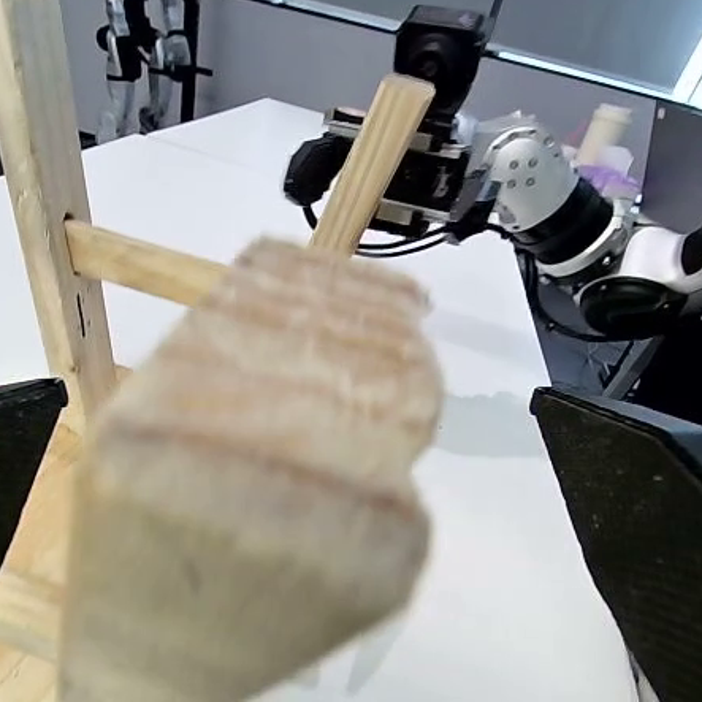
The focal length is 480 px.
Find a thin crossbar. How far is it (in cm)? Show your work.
Location: (144, 263)
Opposite edges: (134, 289), (148, 242)
Apparent span = √((148 − 134)² + (289 − 242)²) = 49 px
Physical span ≈ 2.3 cm
Distance = focal length × physical span / apparent span = 480 × 2.3 / 49 = 22.5 cm
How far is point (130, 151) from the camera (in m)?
0.769
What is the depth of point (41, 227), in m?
0.221
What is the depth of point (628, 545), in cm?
7.1
